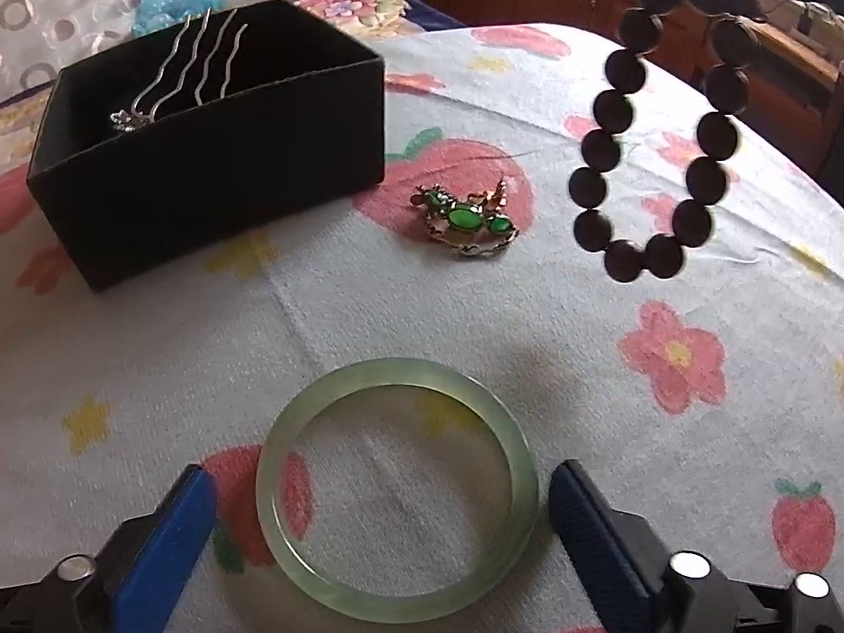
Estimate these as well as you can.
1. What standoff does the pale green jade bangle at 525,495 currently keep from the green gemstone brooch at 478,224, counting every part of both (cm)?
4.9 cm.
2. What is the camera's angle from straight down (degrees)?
38°.
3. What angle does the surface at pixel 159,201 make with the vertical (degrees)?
1°.
